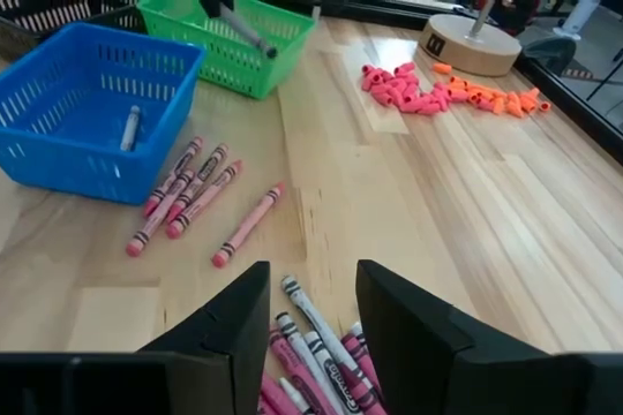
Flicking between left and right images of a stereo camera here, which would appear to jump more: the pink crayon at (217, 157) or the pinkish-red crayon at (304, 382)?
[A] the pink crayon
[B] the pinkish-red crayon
B
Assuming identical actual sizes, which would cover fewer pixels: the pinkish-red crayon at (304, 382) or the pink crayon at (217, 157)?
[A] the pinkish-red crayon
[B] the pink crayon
B
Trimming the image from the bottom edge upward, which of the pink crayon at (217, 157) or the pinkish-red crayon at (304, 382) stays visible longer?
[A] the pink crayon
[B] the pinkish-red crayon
A
